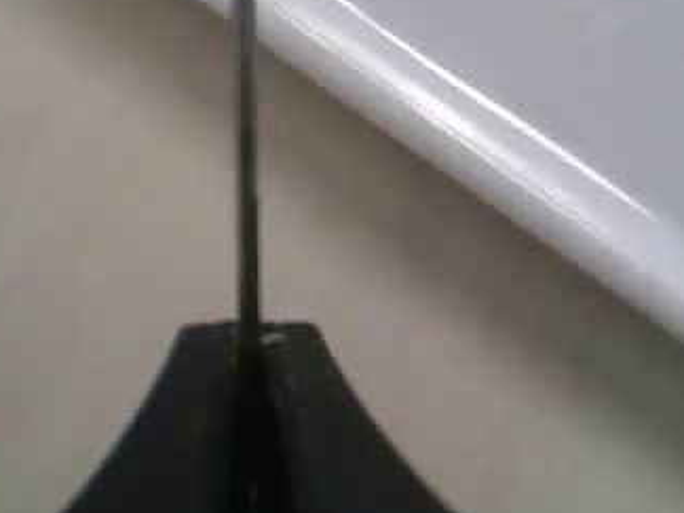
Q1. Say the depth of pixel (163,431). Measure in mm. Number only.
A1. 92

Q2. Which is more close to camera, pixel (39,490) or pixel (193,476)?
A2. pixel (193,476)

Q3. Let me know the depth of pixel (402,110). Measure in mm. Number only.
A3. 185

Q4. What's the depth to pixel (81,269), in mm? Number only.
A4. 184

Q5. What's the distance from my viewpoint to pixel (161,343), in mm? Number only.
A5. 185

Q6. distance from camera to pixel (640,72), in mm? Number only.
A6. 197

